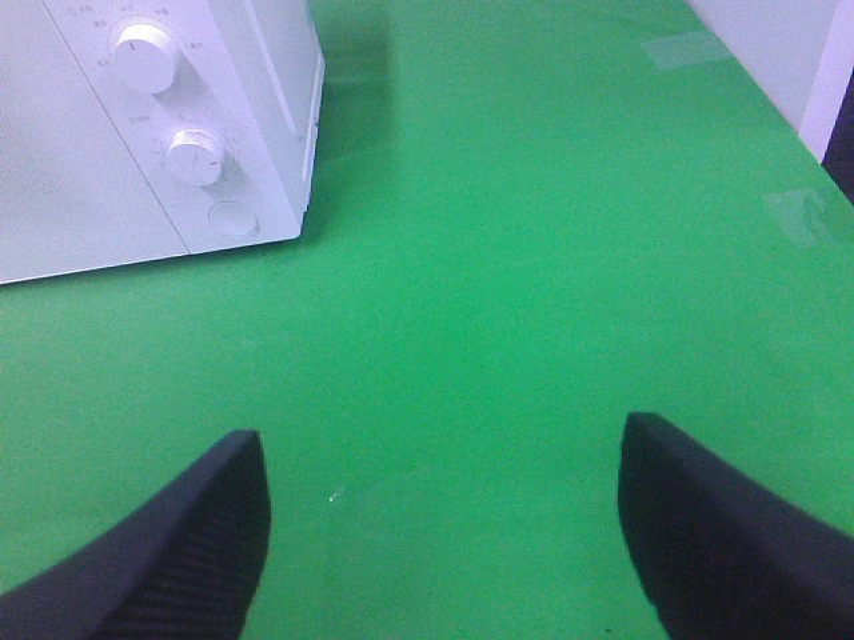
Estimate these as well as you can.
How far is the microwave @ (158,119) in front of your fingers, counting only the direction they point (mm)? 354
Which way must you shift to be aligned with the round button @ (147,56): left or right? left
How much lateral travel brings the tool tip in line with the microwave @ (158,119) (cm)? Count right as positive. -16.9
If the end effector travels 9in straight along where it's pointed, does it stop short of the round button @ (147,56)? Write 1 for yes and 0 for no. 1
